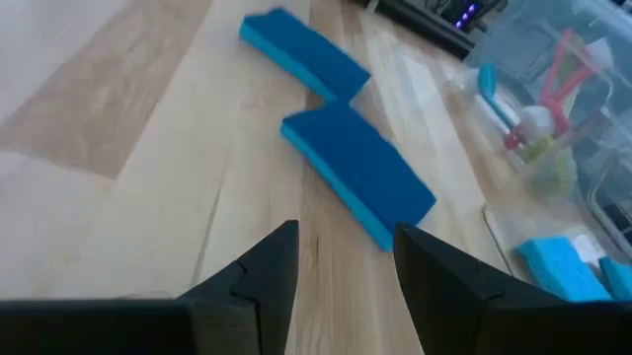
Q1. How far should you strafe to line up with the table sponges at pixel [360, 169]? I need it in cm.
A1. right: 1.9 centimetres

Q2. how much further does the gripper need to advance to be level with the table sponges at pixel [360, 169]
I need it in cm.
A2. 10.4 centimetres

